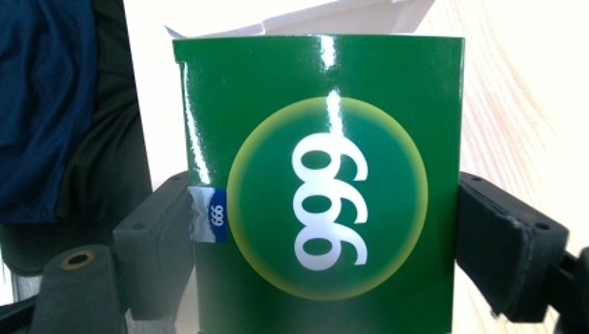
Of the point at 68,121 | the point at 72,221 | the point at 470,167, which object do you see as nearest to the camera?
the point at 470,167

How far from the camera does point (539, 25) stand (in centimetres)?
27.2

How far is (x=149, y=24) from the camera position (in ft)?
0.988

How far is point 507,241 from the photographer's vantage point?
0.066 meters

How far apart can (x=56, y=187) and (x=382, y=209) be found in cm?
39.4

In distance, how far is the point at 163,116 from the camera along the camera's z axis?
287 millimetres

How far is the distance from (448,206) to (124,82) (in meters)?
0.398

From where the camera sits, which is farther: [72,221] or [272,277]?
[72,221]

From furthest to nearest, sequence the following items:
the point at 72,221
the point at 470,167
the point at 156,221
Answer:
the point at 72,221 > the point at 470,167 > the point at 156,221

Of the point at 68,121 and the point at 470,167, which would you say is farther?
the point at 68,121

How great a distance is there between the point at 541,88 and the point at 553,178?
0.080 metres

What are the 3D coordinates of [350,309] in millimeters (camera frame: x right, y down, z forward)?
(16, 39, 83)

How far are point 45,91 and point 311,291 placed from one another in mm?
398

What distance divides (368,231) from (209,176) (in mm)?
44

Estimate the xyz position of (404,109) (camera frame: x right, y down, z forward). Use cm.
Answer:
(2.8, -1.4, 7.5)

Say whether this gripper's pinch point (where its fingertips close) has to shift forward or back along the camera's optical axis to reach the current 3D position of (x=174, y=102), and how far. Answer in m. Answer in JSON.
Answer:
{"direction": "forward", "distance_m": 0.175}

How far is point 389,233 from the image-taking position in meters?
0.079

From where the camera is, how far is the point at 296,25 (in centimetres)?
17.1

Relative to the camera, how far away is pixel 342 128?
0.076 metres

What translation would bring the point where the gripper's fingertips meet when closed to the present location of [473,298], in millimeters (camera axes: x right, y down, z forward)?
(136, 100, 130)

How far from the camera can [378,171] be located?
0.077 m

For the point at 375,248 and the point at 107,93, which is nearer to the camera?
the point at 375,248

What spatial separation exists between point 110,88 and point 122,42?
62 mm

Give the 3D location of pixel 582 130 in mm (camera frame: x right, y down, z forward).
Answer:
(246, -31, 256)

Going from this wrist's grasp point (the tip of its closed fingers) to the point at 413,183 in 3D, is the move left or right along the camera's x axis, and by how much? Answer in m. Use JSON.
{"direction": "right", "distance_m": 0.022}

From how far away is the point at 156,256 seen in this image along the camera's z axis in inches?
2.58

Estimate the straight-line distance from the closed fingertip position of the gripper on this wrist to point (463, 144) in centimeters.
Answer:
20.5
